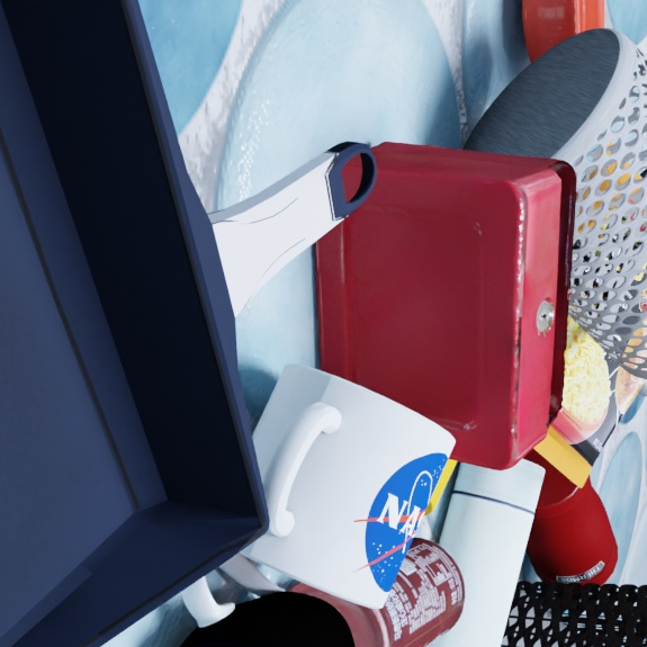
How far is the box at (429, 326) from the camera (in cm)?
55.8
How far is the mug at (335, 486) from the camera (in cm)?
48.8
